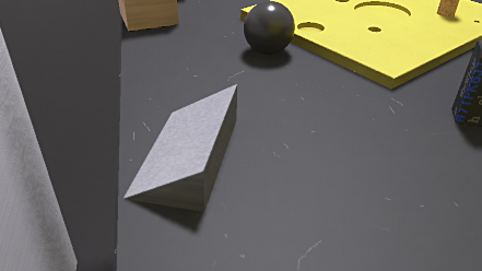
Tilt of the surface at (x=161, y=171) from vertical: 58 degrees
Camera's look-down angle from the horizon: 36 degrees
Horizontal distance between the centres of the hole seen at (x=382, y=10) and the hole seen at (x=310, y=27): 8.6 cm
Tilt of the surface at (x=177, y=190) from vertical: 0 degrees
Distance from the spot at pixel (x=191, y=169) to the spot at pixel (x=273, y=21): 17.7 cm
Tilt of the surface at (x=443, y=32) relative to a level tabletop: 0 degrees
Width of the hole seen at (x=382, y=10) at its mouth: 5.3 cm
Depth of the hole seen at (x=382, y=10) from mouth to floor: 0.4 cm
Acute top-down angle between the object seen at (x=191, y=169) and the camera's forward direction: 10 degrees
